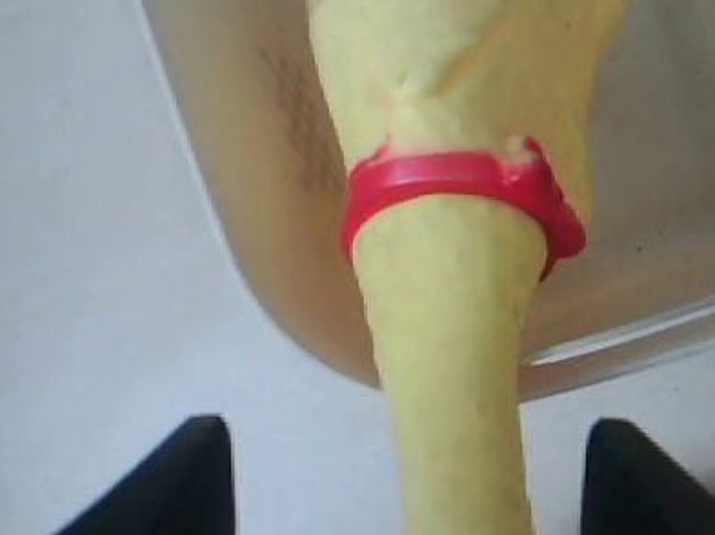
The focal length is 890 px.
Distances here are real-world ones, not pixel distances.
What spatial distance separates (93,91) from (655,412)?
25.1cm

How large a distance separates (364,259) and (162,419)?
0.22m

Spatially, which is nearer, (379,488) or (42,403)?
(379,488)

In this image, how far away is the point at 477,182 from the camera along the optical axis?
0.16 metres

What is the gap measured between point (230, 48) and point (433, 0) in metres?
0.07

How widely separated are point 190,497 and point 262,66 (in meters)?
0.15

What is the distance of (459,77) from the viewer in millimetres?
162

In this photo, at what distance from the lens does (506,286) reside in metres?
0.15

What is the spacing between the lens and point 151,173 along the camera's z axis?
36.3 cm

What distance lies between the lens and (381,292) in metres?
0.16

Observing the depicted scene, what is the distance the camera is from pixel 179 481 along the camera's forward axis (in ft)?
0.32

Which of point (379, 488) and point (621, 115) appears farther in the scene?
point (379, 488)

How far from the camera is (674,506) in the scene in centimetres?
9.1

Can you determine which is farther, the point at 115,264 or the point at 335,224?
the point at 115,264

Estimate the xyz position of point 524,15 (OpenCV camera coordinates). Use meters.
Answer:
(0.032, -0.048, 0.170)

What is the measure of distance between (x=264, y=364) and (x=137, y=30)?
14.5cm

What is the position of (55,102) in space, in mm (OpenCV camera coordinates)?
(-124, -68, 375)

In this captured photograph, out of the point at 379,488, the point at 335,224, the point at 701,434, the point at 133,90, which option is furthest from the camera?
the point at 133,90

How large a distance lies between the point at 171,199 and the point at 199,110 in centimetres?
16.7

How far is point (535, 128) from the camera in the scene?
166mm

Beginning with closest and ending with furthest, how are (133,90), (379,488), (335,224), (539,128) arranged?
(539,128) → (335,224) → (379,488) → (133,90)

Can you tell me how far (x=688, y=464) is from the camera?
0.31m

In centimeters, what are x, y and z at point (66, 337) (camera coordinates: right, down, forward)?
(-11.7, 2.8, 37.1)
